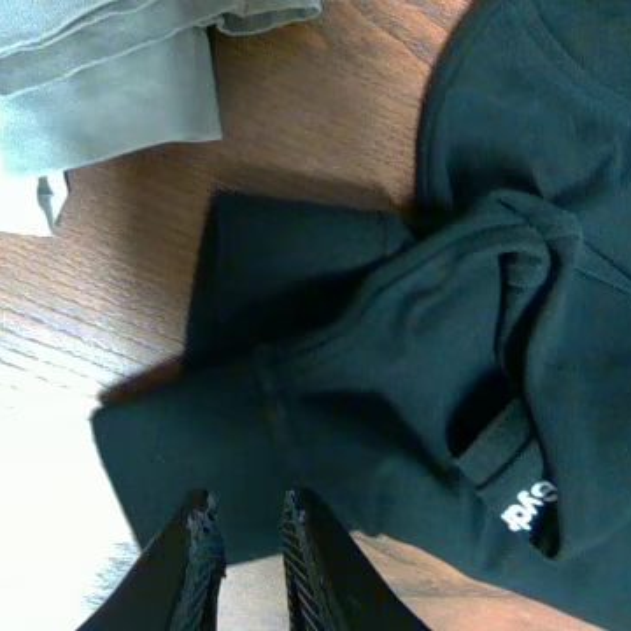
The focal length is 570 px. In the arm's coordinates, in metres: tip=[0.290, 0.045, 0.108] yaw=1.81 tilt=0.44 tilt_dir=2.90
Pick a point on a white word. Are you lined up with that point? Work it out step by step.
White word: at (519, 516)
Where the gripper would land: (182, 387)
Gap right in the image ~ 0.139 m
Gap up in the image ~ -0.056 m
Image right, in the arm's axes = (cos(yaw), sin(yaw)) = (cos(1.81), sin(1.81)) = (-0.237, 0.972)
Image up, in the arm's axes = (-sin(yaw), cos(yaw)) = (-0.972, -0.237)
Move = gap right * image right + gap up * image up = 0.139 * (-0.237, 0.972) + (-0.056) * (-0.972, -0.237) = (0.021, 0.148) m
New position = tip + move = (0.290, 0.045) + (0.021, 0.148) = (0.311, 0.193) m
Length of the move = sqrt(0.021**2 + 0.148**2) = 0.149 m
Lined up (within 0.02 m)? 0.149 >= 0.02, so no
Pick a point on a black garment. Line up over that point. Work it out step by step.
Black garment: at (491, 367)
Where the gripper would land: (182, 387)
Gap right in the image ~ 0.127 m
Gap up in the image ~ 0.005 m
Image right, in the arm's axes = (cos(yaw), sin(yaw)) = (cos(1.81), sin(1.81)) = (-0.237, 0.972)
Image up, in the arm's axes = (-sin(yaw), cos(yaw)) = (-0.972, -0.237)
Move = gap right * image right + gap up * image up = 0.127 * (-0.237, 0.972) + 0.005 * (-0.972, -0.237) = (-0.035, 0.122) m
New position = tip + move = (0.290, 0.045) + (-0.035, 0.122) = (0.255, 0.167) m
Length of the move = sqrt((-0.035)**2 + 0.122**2) = 0.127 m
Already lined up (within 0.02 m)? 0.127 >= 0.02, so no
